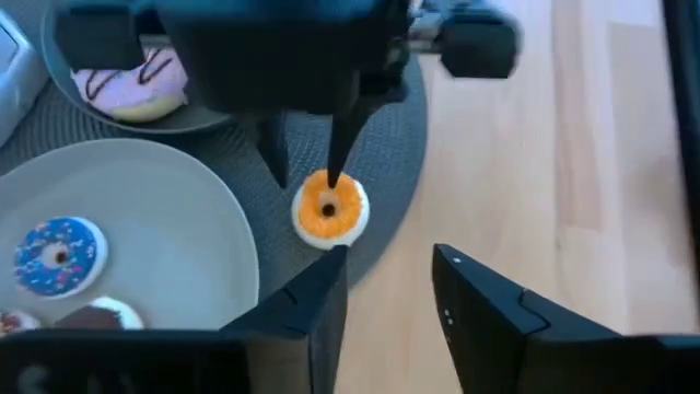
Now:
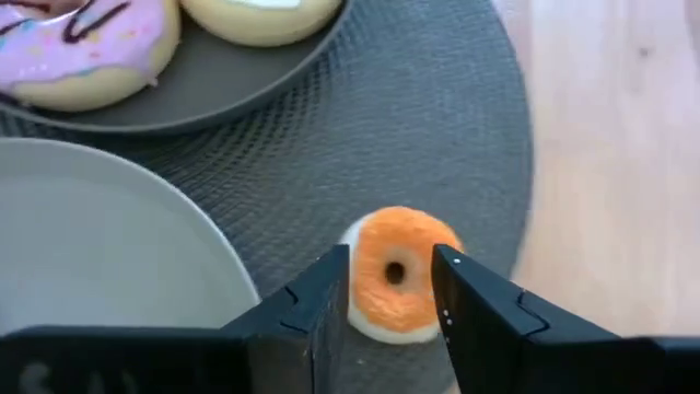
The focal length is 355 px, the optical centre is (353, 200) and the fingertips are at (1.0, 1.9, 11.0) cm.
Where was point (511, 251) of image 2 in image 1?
[406, 198]
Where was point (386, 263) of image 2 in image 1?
[322, 204]
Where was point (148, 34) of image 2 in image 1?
[181, 76]
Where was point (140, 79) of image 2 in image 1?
[179, 101]
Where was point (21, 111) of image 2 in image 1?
[113, 122]
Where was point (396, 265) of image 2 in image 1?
[329, 206]
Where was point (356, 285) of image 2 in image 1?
[300, 214]
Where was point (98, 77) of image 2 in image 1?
[157, 101]
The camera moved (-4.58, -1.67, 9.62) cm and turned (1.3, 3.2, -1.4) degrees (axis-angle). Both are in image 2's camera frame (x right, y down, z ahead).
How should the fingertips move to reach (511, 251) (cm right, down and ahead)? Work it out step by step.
In image 1: (406, 198)
Lens distortion: small
Corrected for the turn = (406, 198) rotated by (-1.3, -3.2, 1.4) degrees = (386, 207)
Parallax in x = 386 - 511 = -125 px
Pixels from centre = 386 - 353 = 33 px
Depth = (focal length * move right - pixels from centre * move ahead) / parallax = (355 * (-4.58) - 33 * 9.62) / (-125) = (-1625.9 - 317.46) / (-125) = -1943.36 / (-125) = 15.5 cm
Right of the camera = (x - centre x) * depth / focal length = (511 - 353) * 15.5 / 355 = 6.9 cm
Down from the camera = (y - centre y) * depth / focal length = (251 - 200) * 15.5 / 355 = 2.2 cm
From the fingertips = (right, down, depth) - fingertips = (6.9, 2.2, 15.5) - (1.0, 1.9, 11.0) = (5.9, 0.3, 4.5) cm
Would closing now pinch that exact spot? no
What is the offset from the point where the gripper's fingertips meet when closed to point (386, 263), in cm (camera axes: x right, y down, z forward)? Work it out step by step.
In image 1: (322, 204)
Lens distortion: small
Corrected for the turn = (322, 204) rotated by (-1.3, -3.2, 1.4) degrees = (302, 211)
Parallax in x = 302 - 386 = -84 px
Pixels from centre = 302 - 353 = -51 px
Depth = (focal length * move right - pixels from centre * move ahead) / parallax = (355 * (-4.58) - (-51) * 9.62) / (-84) = (-1625.9 - (-490.62)) / (-84) = -1135.28 / (-84) = 13.5 cm
Right of the camera = (x - centre x) * depth / focal length = (386 - 353) * 13.5 / 355 = 1.3 cm
Down from the camera = (y - centre y) * depth / focal length = (263 - 200) * 13.5 / 355 = 2.4 cm
From the fingertips = (right, down, depth) - fingertips = (1.3, 2.4, 13.5) - (1.0, 1.9, 11.0) = (0.3, 0.5, 2.5) cm
Would closing now pinch that exact spot? no
